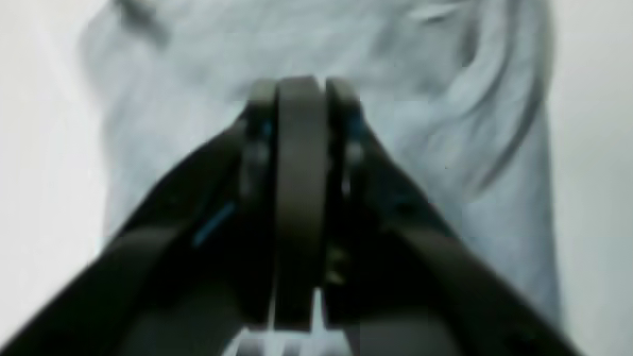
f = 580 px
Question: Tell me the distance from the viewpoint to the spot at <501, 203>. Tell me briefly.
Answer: The spot at <501, 203> lies at roughly 25.9 cm from the camera.

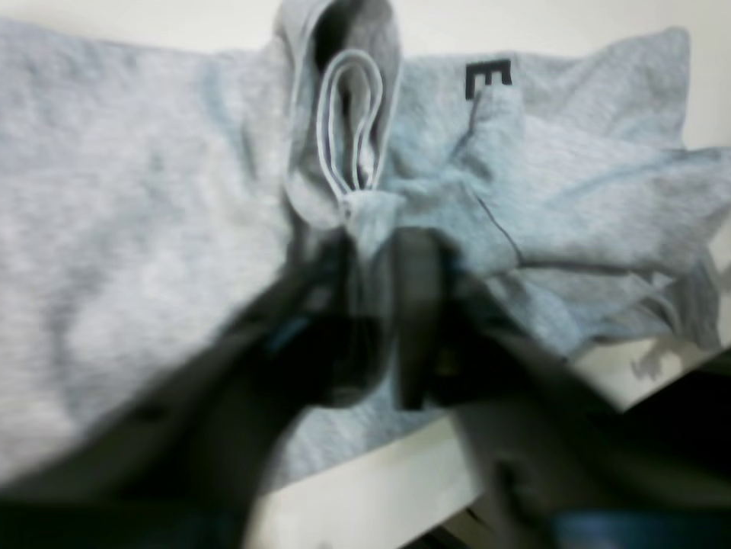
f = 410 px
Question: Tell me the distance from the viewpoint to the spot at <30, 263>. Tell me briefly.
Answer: The spot at <30, 263> lies at roughly 14.1 cm from the camera.

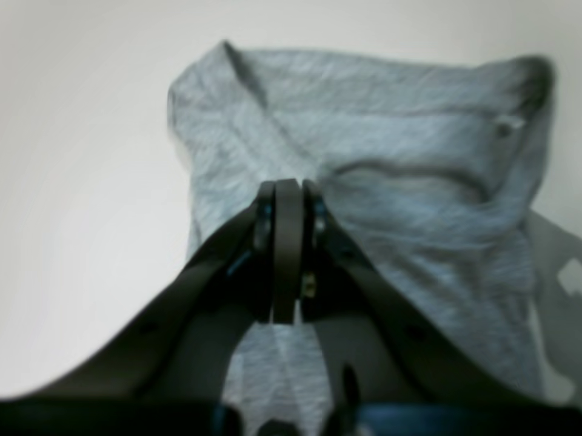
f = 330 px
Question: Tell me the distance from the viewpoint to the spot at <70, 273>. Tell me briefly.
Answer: The spot at <70, 273> lies at roughly 17.8 cm from the camera.

